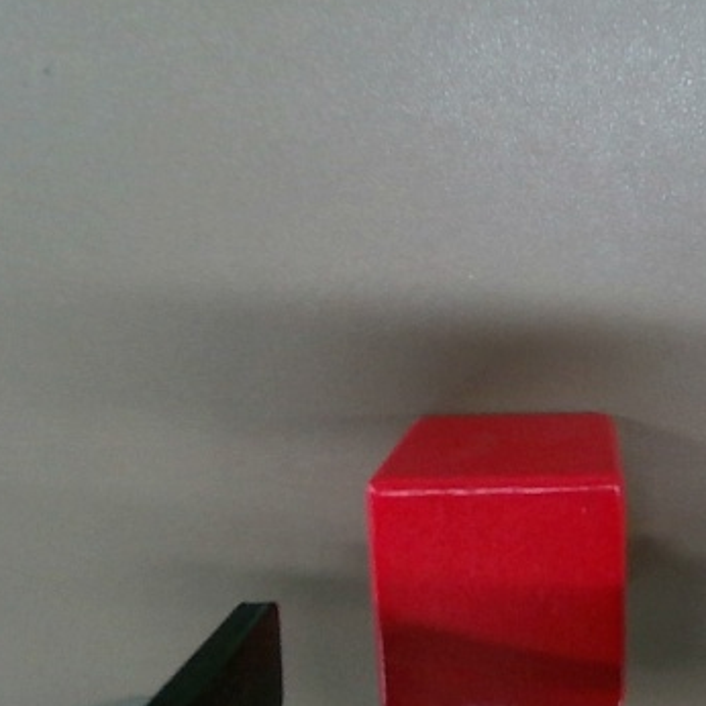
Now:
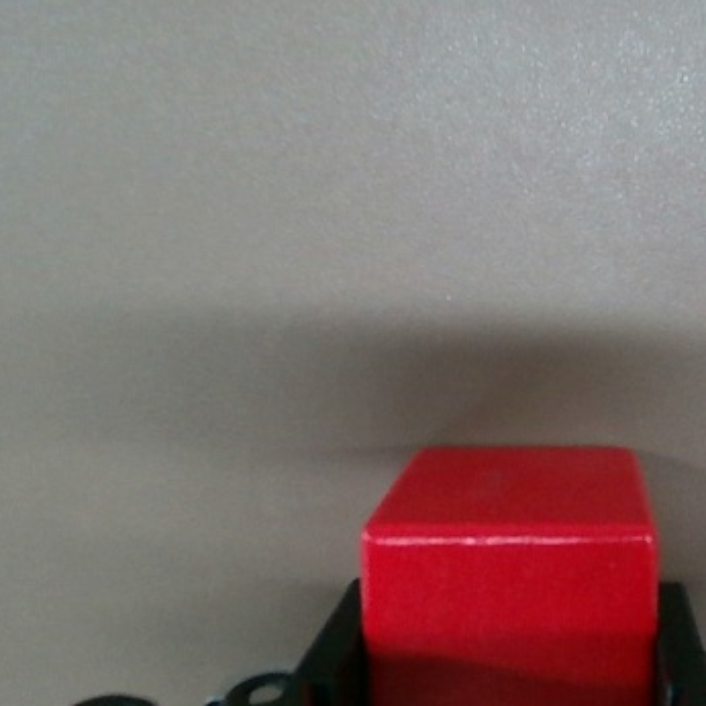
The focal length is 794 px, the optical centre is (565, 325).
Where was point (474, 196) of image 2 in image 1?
[495, 185]
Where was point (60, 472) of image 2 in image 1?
[116, 426]
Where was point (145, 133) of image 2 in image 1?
[199, 122]
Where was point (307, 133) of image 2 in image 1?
[345, 125]
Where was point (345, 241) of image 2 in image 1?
[378, 223]
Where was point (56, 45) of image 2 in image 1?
[119, 40]
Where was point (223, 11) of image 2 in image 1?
[271, 12]
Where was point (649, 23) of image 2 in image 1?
[657, 31]
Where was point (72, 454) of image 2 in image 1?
[127, 410]
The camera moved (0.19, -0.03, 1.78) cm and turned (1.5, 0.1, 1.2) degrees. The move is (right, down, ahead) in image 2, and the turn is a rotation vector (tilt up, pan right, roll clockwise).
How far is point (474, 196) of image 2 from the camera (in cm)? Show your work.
In image 1: (495, 185)
Lens distortion: small
With the camera's turn undone = (495, 185) rotated by (-1.5, -0.1, -1.2) degrees = (491, 208)
Shift in x = 491 - 474 = 17 px
Pixels from centre = 491 - 565 = -74 px
Depth = (focal length × move right - pixels from centre × move ahead) / shift = (794 × 0.19 - (-74) × 1.78) / 17 = (150.86 - (-131.72)) / 17 = 282.58 / 17 = 16.6 cm
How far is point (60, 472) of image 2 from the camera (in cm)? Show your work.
In image 1: (116, 426)
Lens distortion: small
With the camera's turn undone = (116, 426) rotated by (-1.5, -0.1, -1.2) degrees = (115, 457)
Shift in x = 115 - 60 = 55 px
Pixels from centre = 115 - 565 = -450 px
Depth = (focal length × move right - pixels from centre × move ahead) / shift = (794 × 0.19 - (-450) × 1.78) / 55 = (150.86 - (-801)) / 55 = 951.86 / 55 = 17.3 cm
